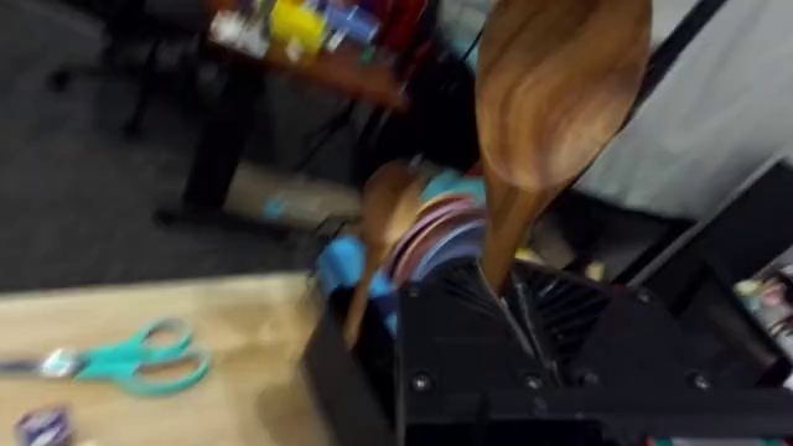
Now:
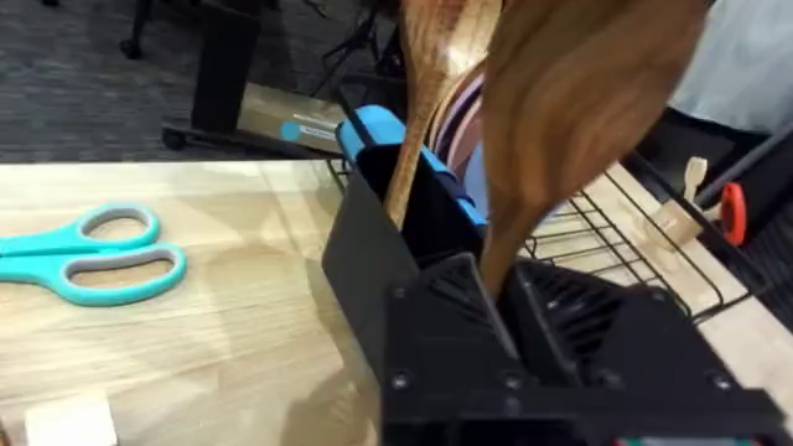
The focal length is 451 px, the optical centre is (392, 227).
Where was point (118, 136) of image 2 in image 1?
[113, 213]
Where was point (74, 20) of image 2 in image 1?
[79, 104]
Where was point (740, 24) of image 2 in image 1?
[656, 135]
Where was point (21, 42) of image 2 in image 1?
[29, 125]
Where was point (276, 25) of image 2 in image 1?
[264, 107]
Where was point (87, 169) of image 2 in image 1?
[139, 292]
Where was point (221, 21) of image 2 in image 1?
[217, 119]
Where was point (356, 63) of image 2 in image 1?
[335, 146]
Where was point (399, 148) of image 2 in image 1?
[357, 284]
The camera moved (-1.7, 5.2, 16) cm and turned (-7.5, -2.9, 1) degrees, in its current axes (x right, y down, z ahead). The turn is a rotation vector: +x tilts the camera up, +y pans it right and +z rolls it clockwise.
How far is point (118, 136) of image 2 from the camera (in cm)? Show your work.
Match in image 1: (113, 213)
Lens distortion: small
With the camera's turn undone = (113, 213) rotated by (7.5, 2.9, -1) degrees = (140, 159)
Parallax in y = 159 - 136 = 23 px
Pixels from centre = 159 - 227 = -68 px
Depth = (focal length * move down - pixels from centre * move ahead) / parallax = (451 * 5.2 - (-68) * 16) / 23 = (2345.2 - (-1088)) / 23 = 3433.2 / 23 = 149.3 cm
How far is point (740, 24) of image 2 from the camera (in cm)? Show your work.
Match in image 1: (656, 135)
Lens distortion: small
With the camera's turn undone = (656, 135) rotated by (7.5, 2.9, -1) degrees = (696, 62)
Parallax in x = 696 - 740 = -44 px
Pixels from centre = 696 - 392 = 304 px
Depth = (focal length * move right - pixels from centre * move ahead) / parallax = (451 * (-1.7) - 304 * 16) / (-44) = (-766.7 - 4864) / (-44) = -5630.7 / (-44) = 128.0 cm
